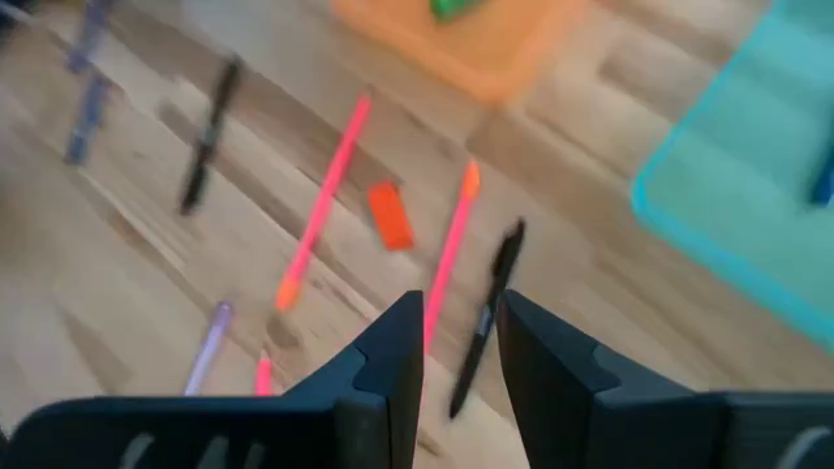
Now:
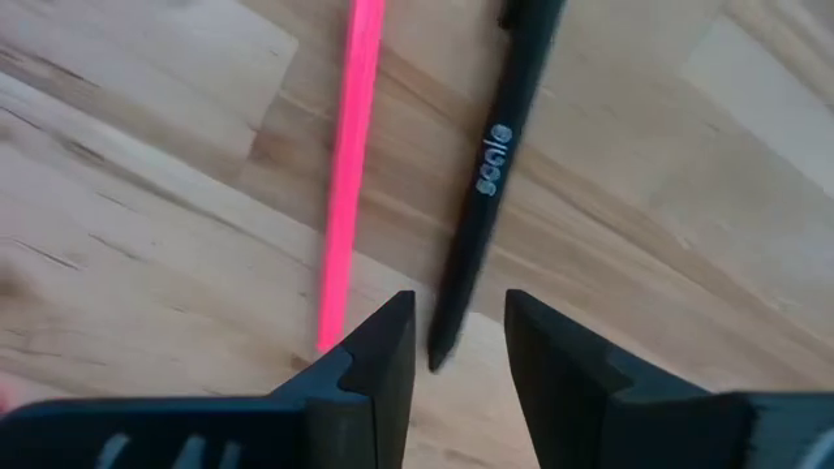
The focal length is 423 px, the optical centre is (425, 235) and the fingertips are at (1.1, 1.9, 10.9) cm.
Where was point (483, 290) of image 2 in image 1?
[480, 382]
